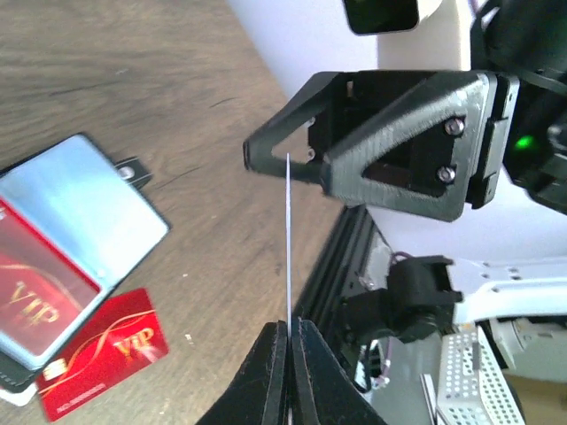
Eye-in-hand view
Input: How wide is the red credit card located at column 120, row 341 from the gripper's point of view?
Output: Around 4.2 centimeters, I'd say.
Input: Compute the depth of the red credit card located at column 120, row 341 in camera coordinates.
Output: Around 23.6 centimeters.
